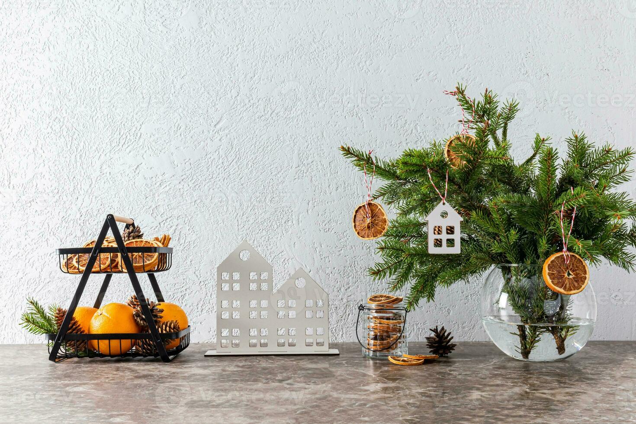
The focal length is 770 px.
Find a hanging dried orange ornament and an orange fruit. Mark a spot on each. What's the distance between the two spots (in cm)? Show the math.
Hanging dried orange ornament: at (566, 264), depth ≈ 108.5 cm
Orange fruit: at (113, 325), depth ≈ 122.4 cm
Gap across the image ≈ 68.5 cm
Depth gap = 122.4 - 108.5 = 13.9 cm
Straight-line distance = sqrt(gap across the image^2 + depth gap^2) = sqrt(68.5^2 + 13.9^2) = 69.9 cm
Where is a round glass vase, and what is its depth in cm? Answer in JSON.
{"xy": [534, 315], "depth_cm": 114.3}
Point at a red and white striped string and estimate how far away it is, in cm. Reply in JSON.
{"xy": [563, 230], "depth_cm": 111.3}
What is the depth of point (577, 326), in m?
1.149
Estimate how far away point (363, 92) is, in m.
1.447
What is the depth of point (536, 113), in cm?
144.9
